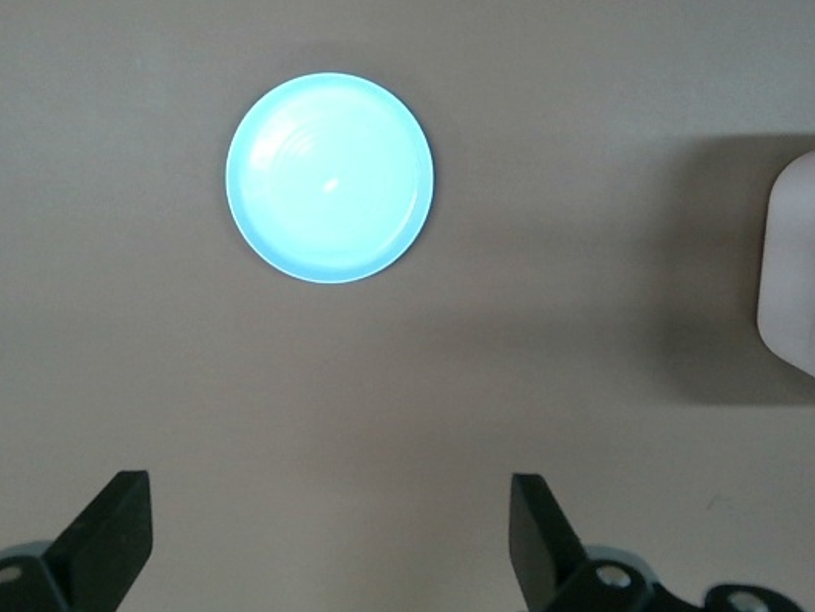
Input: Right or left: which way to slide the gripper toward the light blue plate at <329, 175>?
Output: It's left for the light blue plate at <329, 175>.
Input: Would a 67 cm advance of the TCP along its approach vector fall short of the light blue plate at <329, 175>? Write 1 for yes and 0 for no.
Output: 0
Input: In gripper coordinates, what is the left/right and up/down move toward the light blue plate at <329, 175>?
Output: You'd move 2.6 cm to the left and 12.0 cm up.
